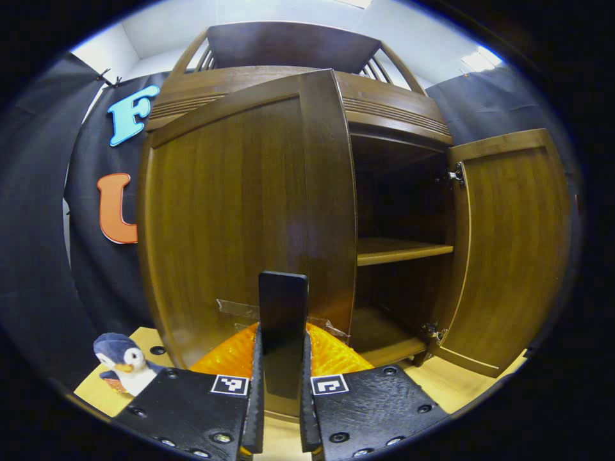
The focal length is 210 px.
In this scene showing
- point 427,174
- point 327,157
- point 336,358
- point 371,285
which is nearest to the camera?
point 336,358

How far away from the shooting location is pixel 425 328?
0.36 meters

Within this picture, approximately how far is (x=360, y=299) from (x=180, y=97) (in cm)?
74.9

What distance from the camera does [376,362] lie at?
33.3 centimetres

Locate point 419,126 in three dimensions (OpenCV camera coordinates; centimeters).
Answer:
(20.7, -20.7, 28.1)

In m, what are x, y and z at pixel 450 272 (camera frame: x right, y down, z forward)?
(0.280, 0.089, 0.322)

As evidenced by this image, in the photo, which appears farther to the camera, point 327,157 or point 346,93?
point 346,93

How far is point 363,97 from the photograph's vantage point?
258 mm

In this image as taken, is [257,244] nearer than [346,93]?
Yes

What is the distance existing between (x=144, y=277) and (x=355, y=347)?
459mm

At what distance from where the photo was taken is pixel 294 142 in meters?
0.15

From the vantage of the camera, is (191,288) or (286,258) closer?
(286,258)

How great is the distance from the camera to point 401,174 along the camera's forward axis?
1.534 feet

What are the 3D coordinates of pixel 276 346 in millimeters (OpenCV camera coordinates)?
(-18, 84, 110)

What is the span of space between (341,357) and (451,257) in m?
0.35

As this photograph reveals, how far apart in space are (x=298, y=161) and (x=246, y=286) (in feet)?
0.42

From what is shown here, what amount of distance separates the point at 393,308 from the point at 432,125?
525mm

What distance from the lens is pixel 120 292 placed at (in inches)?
18.68

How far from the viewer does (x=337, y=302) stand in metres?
0.14

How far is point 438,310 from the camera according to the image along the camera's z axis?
0.34 m

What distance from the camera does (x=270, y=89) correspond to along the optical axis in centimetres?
14.5

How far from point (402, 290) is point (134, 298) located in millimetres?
869

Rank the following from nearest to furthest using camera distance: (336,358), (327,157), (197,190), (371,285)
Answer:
(336,358) < (327,157) < (197,190) < (371,285)
